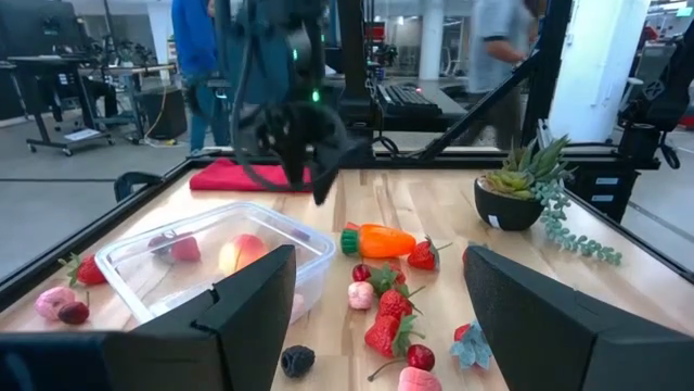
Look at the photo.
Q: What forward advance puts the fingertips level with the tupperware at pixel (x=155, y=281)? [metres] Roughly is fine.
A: 0.22
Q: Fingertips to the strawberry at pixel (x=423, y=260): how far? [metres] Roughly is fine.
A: 0.32
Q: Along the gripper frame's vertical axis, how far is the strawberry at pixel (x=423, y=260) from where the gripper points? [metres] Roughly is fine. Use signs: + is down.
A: 0.15
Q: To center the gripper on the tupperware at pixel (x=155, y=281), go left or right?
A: left
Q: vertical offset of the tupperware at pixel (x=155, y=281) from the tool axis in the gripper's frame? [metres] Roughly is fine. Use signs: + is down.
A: 0.16
